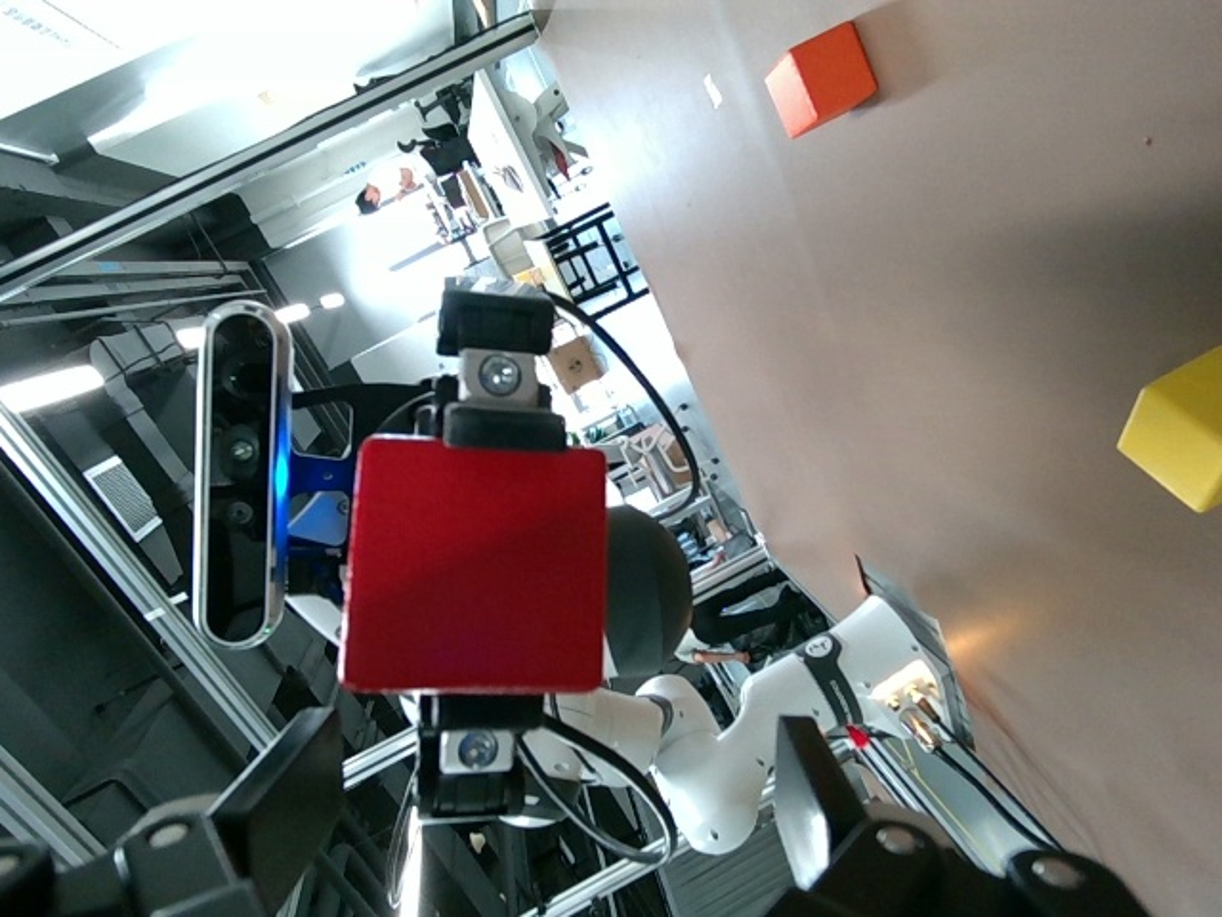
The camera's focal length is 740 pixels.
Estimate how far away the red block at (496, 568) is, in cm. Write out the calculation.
Physical size ~ 4.6 cm
Endpoints: (350, 562), (606, 574)
Size in pixels = sqrt((606 - 350)**2 + (574 - 562)**2) = 256 px
Distance from the camera = focal length * physical size / size in pixels = 740 * 4.6 / 256 = 13.3 cm
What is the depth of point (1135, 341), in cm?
39.4
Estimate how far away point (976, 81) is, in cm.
41.0
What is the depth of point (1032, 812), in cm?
89.1
